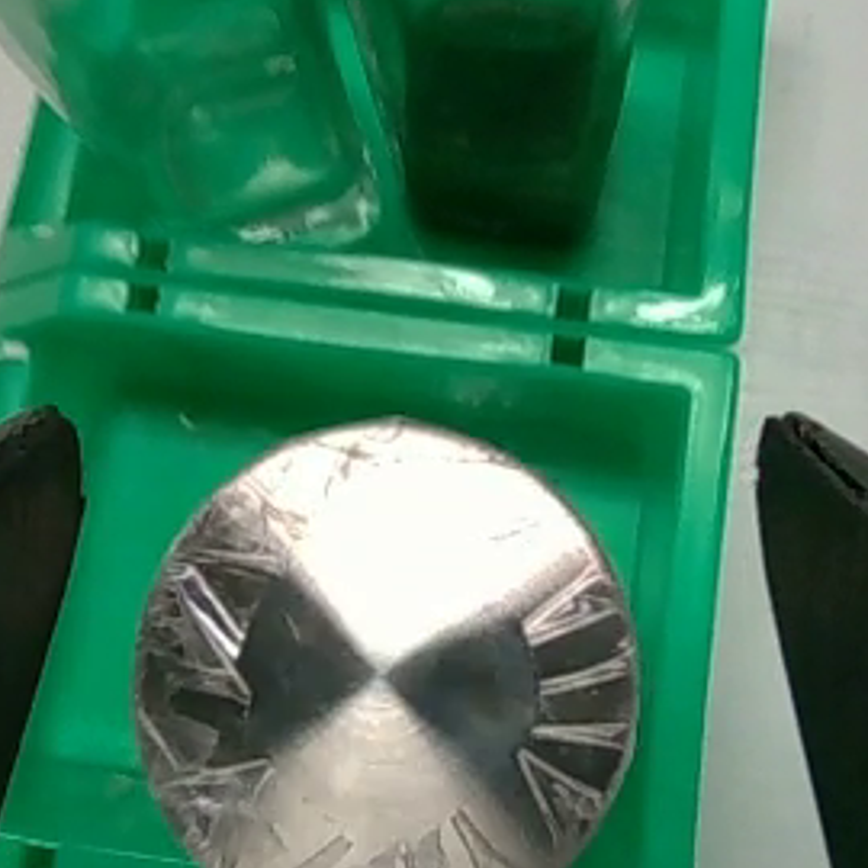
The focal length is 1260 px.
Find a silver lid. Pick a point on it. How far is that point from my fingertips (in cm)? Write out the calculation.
Where the fingertips would meet: at (416, 442), depth ≈ 14.9 cm
Silver lid: at (387, 683), depth ≈ 16.8 cm
Ahead = object depth - fingertip depth = 16.8 - 14.9 = 1.9 cm
Right of the fingertips ≈ -0.5 cm
Down from the fingertips ≈ 3.4 cm
Distance = sqrt(ahead^2 + right^2 + down^2) = sqrt(1.9^2 + (-0.5)^2 + 3.4^2) = 3.9 cm
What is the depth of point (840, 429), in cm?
33.0
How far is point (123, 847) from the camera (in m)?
0.243
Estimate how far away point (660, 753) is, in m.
0.240
